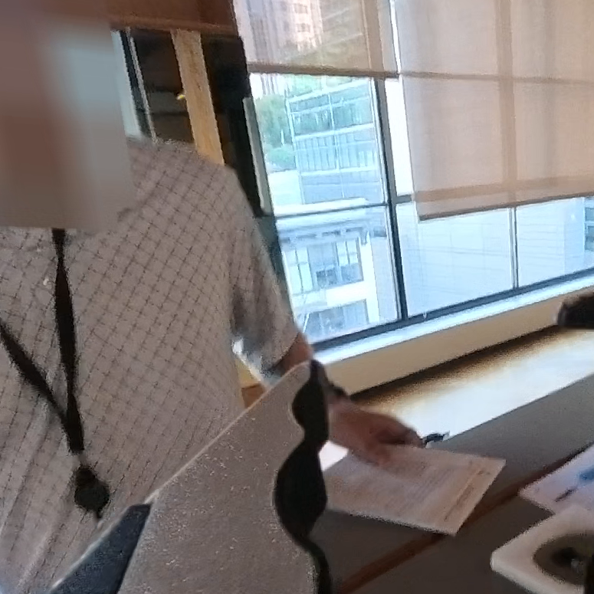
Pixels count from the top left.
Q1. How far into the scene is the black lanyard at x=73, y=424, counting from the camera in cm? Roughly is fine.
A1. 69 cm

Q2. Could you estimate how far the white tray at x=536, y=558 is from the camera in cm? Roughly is fine.
A2. 47 cm

Q3. Guess how far the paper booklet at x=418, y=486 is from the lens. [cm] Roughly is fine.
A3. 63 cm

Q4. Pick the farther one: the spot at x=201, y=516 or the spot at x=57, y=434.
A4. The spot at x=57, y=434

Q5. Calculate the distance from the paper booklet at x=418, y=486 to the black lanyard at x=73, y=424. [cm] Roughly is fine.
A5. 35 cm

